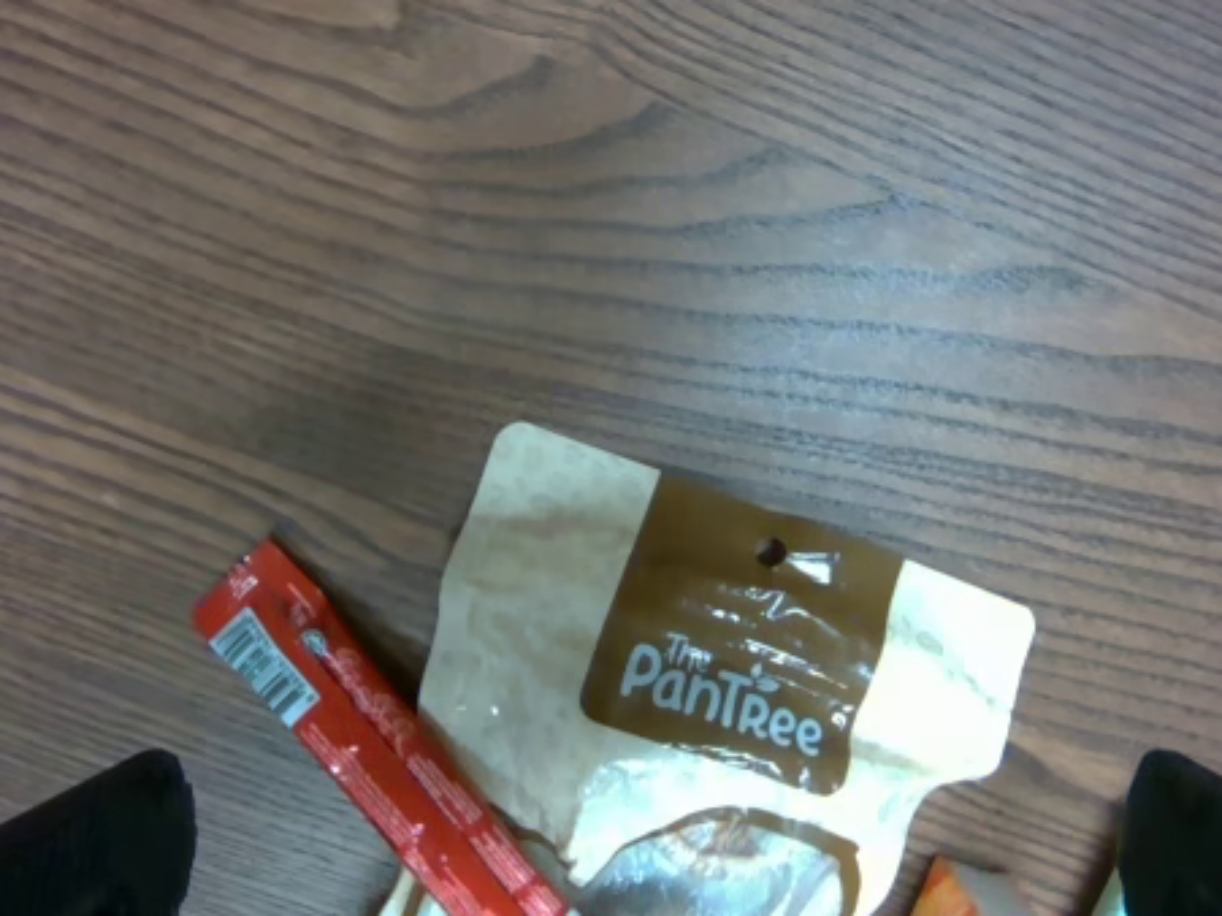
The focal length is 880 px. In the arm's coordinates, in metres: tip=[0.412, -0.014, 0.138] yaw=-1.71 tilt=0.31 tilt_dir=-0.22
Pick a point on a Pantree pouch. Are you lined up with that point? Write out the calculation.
Pantree pouch: pixel (713, 681)
Going straight down, the gripper lands at: (623, 550)
Error right in the picture ≈ 0.022 m
Error up in the picture ≈ -0.030 m
Picture right, in the arm's axes = (cos(yaw), sin(yaw)) = (cos(-1.71), sin(-1.71)) = (-0.139, -0.990)
Picture up, in the arm's axes = (-sin(yaw), cos(yaw)) = (0.990, -0.139)
Move = error right × picture right + error up × picture up = 0.022 × (-0.139, -0.990) + (-0.030) × (0.990, -0.139) = (-0.033, -0.018) m
Goal = tip + move = (0.412, -0.014) + (-0.033, -0.018) = (0.379, -0.032) m
Distance to move = √((-0.033)² + (-0.018)²) = 0.038 m
Lined up (within 0.02 m)? 0.038 ≥ 0.02, so no
